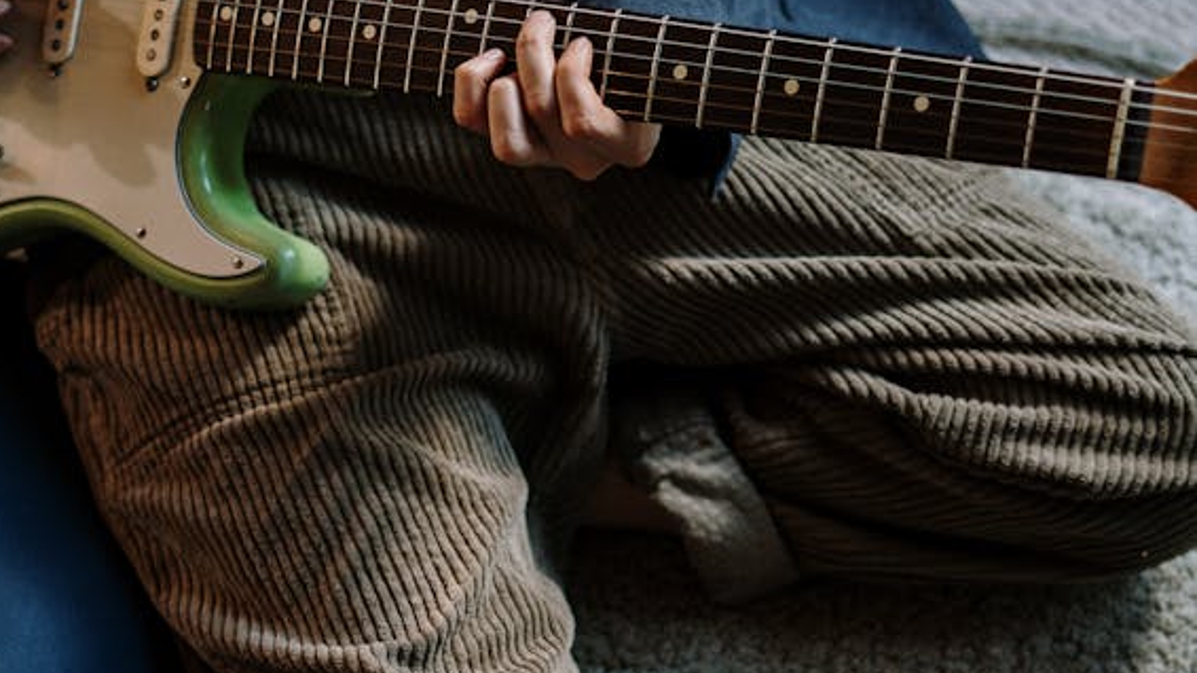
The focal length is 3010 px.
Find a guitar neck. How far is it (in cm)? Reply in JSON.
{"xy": [679, 68], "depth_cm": 150.9}
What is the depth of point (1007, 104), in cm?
143.5
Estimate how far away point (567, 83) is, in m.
1.51
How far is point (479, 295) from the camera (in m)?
1.69
